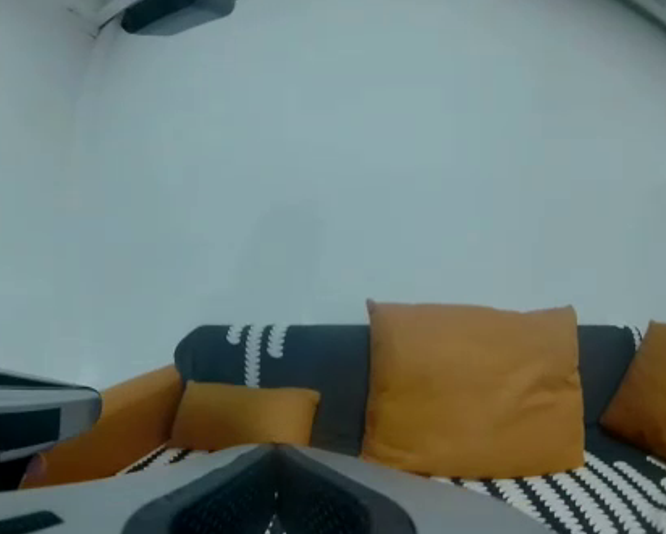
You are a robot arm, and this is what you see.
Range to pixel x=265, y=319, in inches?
Its depth is about 26.3 inches.
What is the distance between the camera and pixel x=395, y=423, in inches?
Looks like 15.9 inches.
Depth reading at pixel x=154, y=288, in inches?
Around 28.0 inches.
